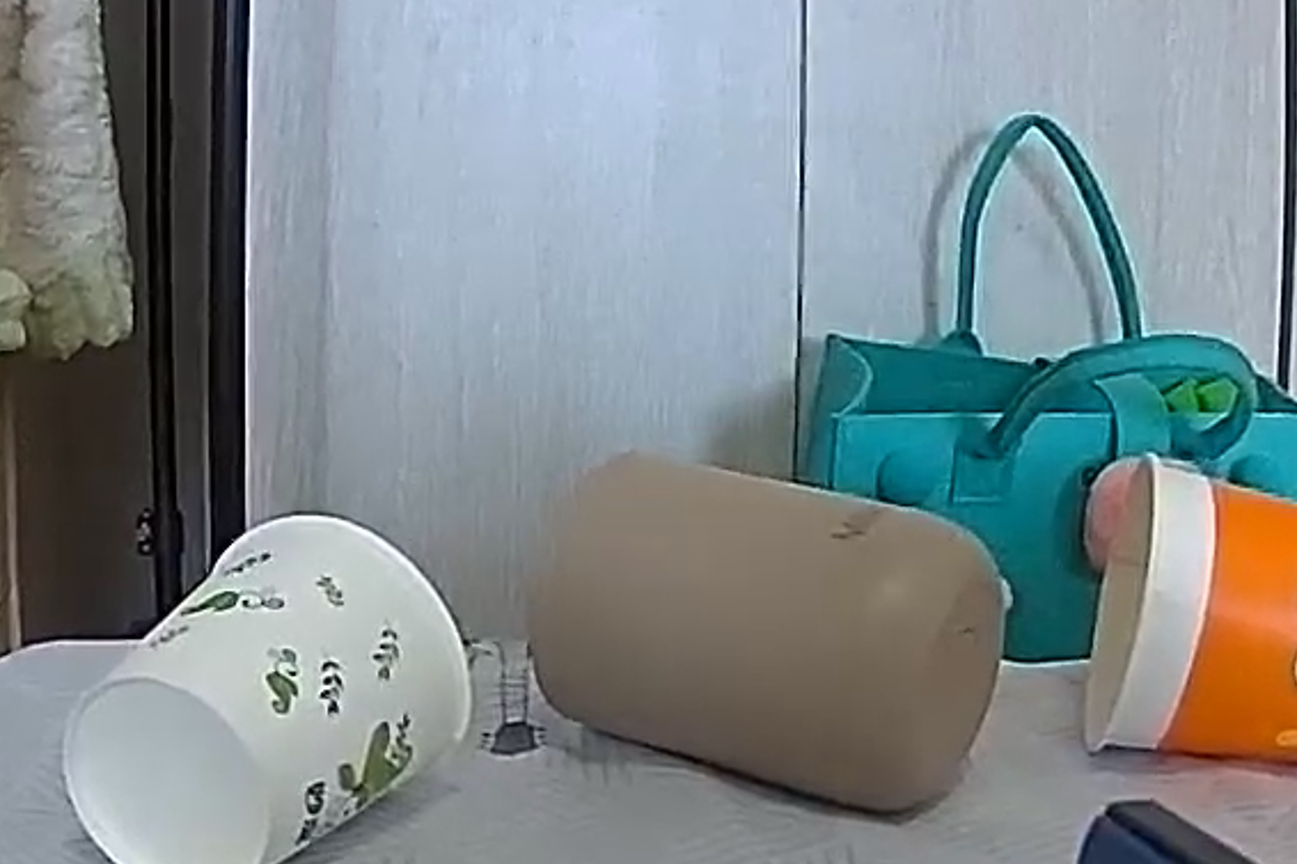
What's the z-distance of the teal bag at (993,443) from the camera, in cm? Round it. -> 86
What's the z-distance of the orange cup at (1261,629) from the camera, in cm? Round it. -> 40
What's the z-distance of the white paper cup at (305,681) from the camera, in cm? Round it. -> 35
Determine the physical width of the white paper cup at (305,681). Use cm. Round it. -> 6
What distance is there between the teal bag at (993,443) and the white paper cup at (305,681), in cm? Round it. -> 59
